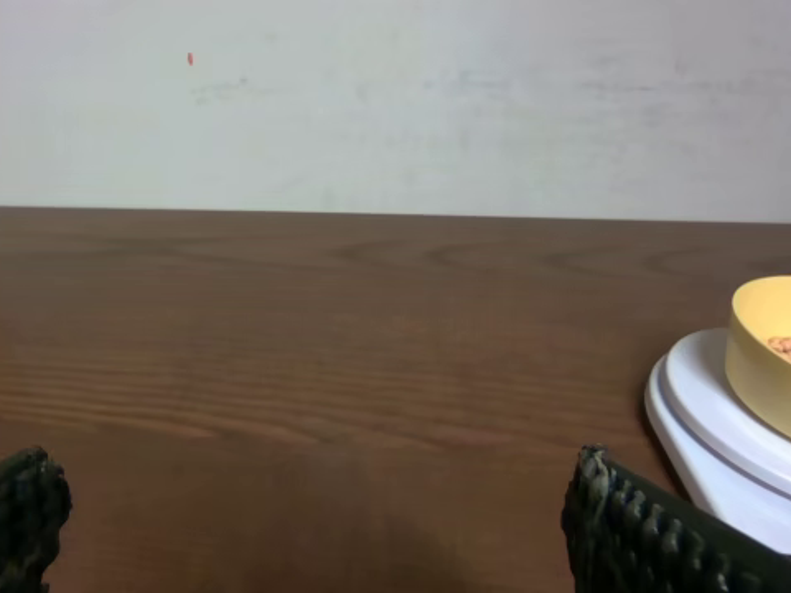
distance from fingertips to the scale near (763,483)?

Something like 278 millimeters.

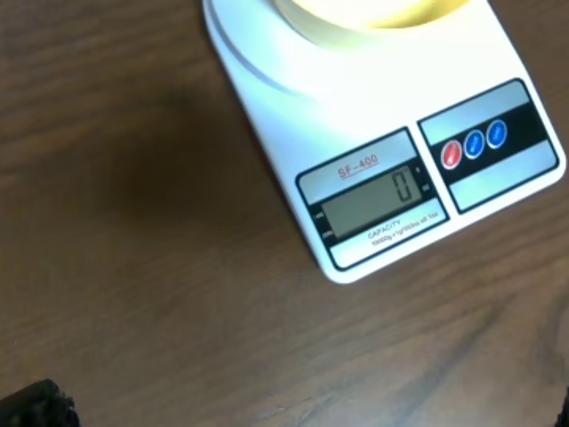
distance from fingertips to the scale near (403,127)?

Something like 207 millimeters.

